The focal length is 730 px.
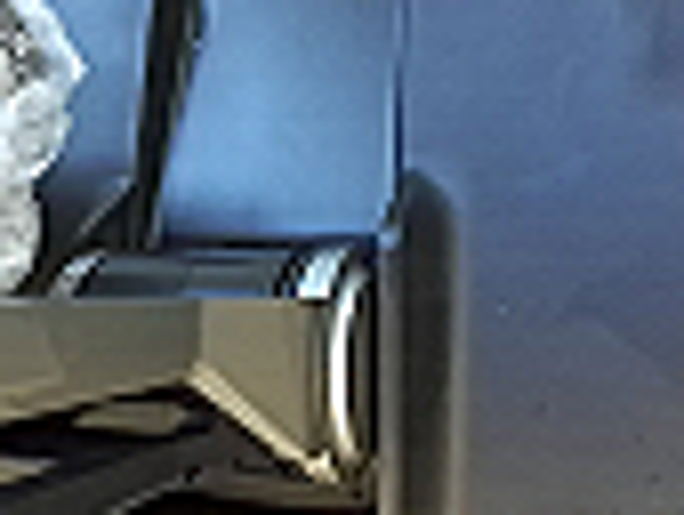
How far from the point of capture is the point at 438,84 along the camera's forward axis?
42.0 centimetres

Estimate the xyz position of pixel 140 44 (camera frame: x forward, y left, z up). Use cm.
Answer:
(51.9, 14.6, 15.5)

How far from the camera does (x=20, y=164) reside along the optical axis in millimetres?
385

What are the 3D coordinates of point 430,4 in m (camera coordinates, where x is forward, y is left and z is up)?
(0.431, -0.052, 0.150)

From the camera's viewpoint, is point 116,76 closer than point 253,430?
No

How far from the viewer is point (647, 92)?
38.7 centimetres

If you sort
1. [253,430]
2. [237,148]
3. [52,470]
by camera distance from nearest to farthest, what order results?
[52,470], [253,430], [237,148]

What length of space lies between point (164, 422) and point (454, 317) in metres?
0.174

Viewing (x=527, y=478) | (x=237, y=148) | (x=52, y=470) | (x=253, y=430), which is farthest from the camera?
(x=237, y=148)

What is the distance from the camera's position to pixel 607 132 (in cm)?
38.9

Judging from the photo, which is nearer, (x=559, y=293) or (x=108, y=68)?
(x=559, y=293)

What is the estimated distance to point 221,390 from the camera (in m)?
0.282

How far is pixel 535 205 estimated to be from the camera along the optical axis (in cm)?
39.3

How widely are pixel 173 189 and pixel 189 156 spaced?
2.6cm

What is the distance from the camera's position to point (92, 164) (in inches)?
20.12

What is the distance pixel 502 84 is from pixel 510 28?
0.110ft

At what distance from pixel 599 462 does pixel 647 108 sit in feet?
0.600

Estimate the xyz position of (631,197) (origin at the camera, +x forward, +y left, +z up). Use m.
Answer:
(0.381, -0.148, 0.031)

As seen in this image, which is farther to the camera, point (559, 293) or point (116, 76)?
point (116, 76)

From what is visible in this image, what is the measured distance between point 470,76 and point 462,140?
0.038m

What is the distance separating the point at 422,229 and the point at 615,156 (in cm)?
10.6

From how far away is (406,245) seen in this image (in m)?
0.399

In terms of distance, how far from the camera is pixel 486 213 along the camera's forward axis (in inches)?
15.67
